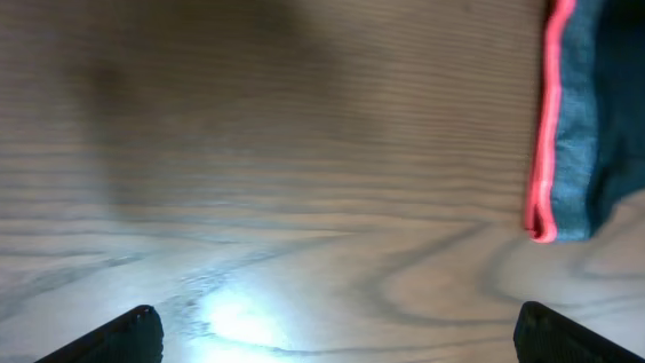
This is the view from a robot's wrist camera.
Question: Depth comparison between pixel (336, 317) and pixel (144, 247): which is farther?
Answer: Pixel (336, 317)

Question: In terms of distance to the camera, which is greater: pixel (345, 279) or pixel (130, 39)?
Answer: Pixel (345, 279)

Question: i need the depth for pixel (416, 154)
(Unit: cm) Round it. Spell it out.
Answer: Twenty-four centimetres

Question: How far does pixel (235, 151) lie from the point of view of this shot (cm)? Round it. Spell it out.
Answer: Twenty centimetres

